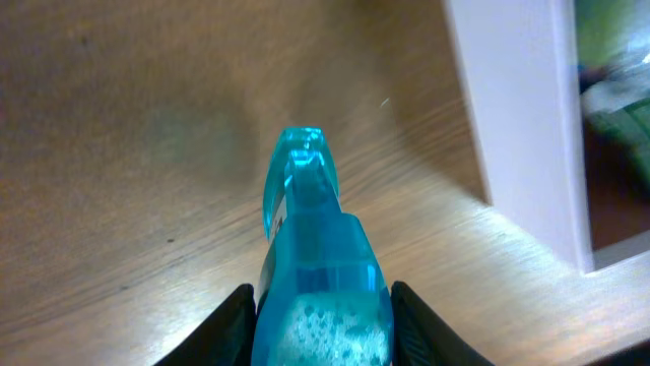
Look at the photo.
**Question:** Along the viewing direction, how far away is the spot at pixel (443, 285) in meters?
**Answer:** 0.302 meters

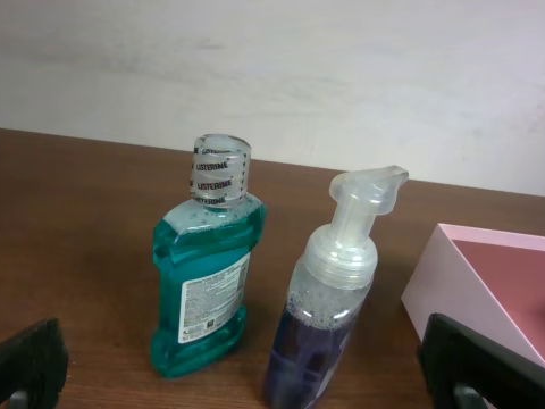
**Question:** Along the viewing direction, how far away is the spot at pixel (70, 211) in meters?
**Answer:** 0.410 meters

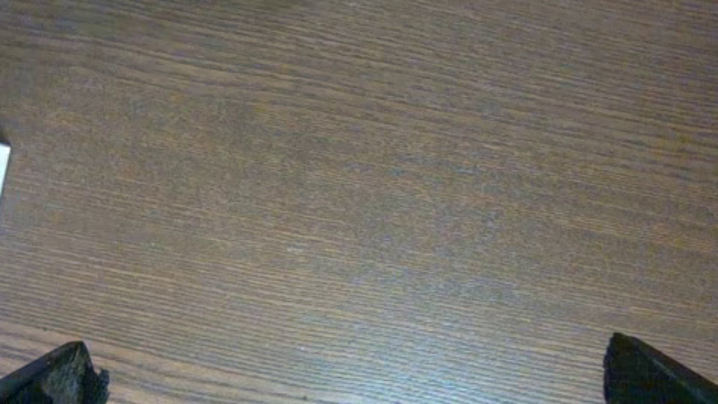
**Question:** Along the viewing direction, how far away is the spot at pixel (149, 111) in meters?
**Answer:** 0.255 meters

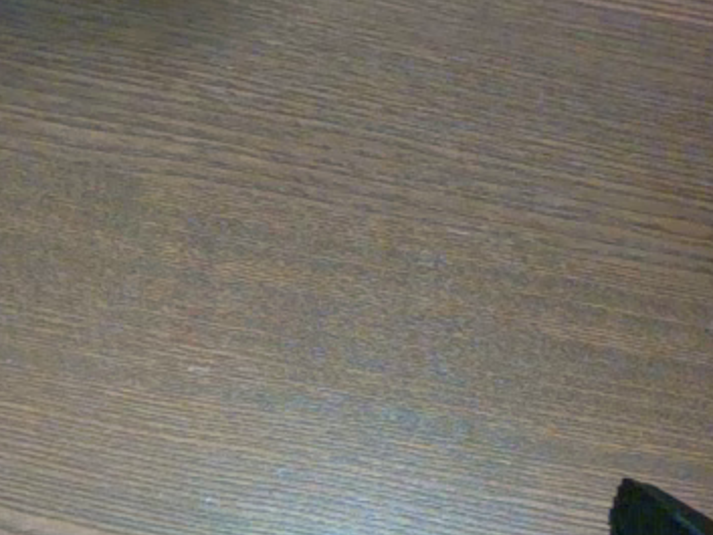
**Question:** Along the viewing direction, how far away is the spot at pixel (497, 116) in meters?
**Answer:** 0.288 meters

